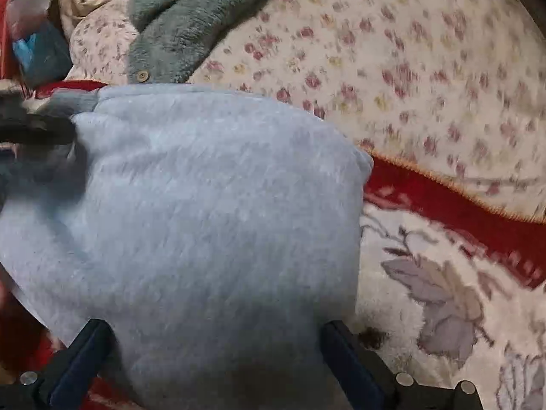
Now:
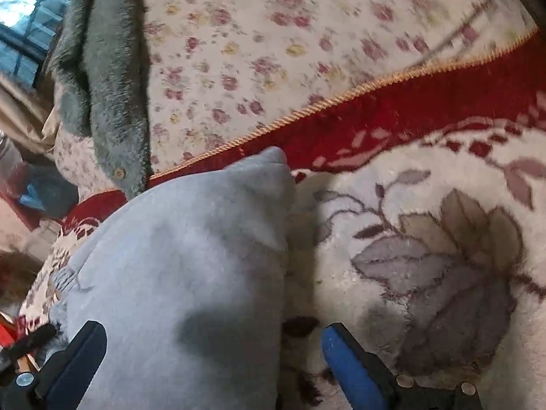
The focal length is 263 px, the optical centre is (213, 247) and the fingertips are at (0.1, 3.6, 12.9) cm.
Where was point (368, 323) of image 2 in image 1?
[396, 307]
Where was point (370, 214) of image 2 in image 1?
[396, 241]
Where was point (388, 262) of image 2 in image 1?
[410, 276]
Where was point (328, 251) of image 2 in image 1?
[361, 248]
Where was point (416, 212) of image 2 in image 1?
[428, 258]
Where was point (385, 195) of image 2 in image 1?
[408, 236]
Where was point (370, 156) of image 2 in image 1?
[395, 207]
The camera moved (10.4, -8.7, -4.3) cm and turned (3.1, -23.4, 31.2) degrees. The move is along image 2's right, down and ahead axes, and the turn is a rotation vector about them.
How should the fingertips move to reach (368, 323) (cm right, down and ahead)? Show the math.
Same point in image 1: (396, 307)
Lens distortion: too large to triangulate
Estimated depth ≈ 13.3 cm
Right of the camera ≈ 9.3 cm
Down from the camera ≈ 4.5 cm
Offset = (right, down, depth) - fingertips = (9.3, 4.5, 13.3) - (0.1, 3.6, 12.9) = (9.2, 0.9, 0.4) cm
Between the fingers? no
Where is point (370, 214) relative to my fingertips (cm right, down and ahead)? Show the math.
Same point in image 1: (396, 241)
Lens distortion: too large to triangulate
Estimated depth ≈ 18.0 cm
Right of the camera ≈ 12.5 cm
Down from the camera ≈ -2.7 cm
Offset = (right, down, depth) - fingertips = (12.5, -2.7, 18.0) - (0.1, 3.6, 12.9) = (12.4, -6.3, 5.1) cm
Between the fingers? no
